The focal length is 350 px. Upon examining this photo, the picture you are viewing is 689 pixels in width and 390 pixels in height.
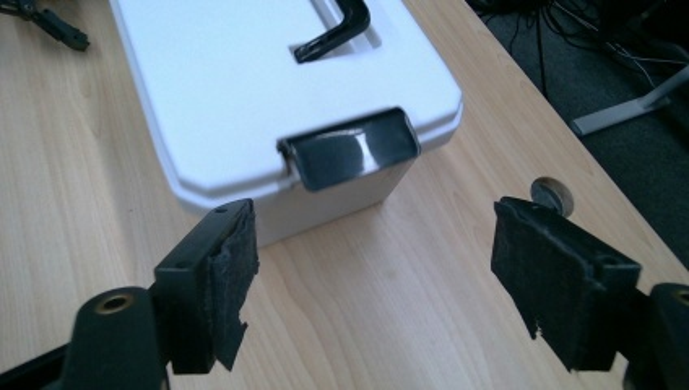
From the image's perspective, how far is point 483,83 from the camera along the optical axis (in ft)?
1.402

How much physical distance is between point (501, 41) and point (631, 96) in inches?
21.03

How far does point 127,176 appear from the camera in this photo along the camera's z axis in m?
0.309

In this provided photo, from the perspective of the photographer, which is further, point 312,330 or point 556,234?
point 312,330

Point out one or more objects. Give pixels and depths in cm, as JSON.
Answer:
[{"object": "lid", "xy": [234, 80], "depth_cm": 20.2}, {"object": "black clip", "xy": [350, 148], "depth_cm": 18.7}]

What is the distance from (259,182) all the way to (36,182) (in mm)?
238

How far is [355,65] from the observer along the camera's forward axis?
0.727 feet

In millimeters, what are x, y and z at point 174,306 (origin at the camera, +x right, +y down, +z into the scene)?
(-32, 21, 66)

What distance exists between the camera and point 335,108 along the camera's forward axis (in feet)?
0.675

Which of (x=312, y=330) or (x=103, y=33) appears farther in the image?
(x=103, y=33)

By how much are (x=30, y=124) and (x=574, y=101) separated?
1483mm

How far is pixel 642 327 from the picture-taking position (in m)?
0.063

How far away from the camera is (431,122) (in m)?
0.217

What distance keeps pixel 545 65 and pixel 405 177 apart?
1266 millimetres

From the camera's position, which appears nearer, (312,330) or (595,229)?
(312,330)

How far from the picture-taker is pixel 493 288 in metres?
0.322

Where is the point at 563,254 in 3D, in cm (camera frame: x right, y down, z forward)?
(4.5, 1.2, 7.1)

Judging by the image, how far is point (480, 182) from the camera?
369mm
